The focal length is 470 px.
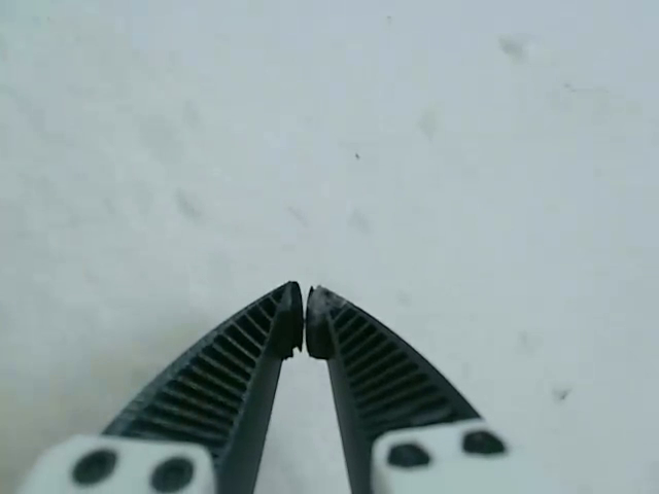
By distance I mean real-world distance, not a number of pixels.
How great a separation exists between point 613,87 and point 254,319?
0.24m

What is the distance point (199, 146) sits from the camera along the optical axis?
20.1cm

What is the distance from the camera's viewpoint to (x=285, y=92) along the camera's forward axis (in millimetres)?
215

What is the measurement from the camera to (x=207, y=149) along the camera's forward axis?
0.659ft

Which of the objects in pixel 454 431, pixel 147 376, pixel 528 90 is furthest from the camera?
pixel 528 90

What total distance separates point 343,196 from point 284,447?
103 millimetres

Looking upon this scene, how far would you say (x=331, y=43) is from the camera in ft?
0.74

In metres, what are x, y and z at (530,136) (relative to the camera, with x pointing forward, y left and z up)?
(0.232, -0.102, 0.051)

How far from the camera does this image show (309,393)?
17.6 centimetres

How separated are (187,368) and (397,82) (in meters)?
0.18

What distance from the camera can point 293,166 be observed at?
20.5 centimetres

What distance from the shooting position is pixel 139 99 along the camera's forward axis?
0.20 metres

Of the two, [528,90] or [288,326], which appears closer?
[288,326]

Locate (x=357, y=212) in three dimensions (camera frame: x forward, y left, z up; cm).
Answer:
(20.4, -1.5, 1.2)

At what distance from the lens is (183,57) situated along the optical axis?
0.694 ft

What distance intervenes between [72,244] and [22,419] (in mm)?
64

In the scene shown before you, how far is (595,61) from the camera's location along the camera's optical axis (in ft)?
0.83

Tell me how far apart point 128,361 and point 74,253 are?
47mm

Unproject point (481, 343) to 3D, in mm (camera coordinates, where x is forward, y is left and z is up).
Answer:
(199, -67, -44)

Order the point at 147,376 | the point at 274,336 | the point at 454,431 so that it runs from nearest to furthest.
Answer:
the point at 454,431, the point at 274,336, the point at 147,376

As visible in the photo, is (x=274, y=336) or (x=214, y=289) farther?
(x=214, y=289)

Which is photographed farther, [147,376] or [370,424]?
[147,376]

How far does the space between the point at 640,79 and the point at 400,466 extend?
0.883 feet
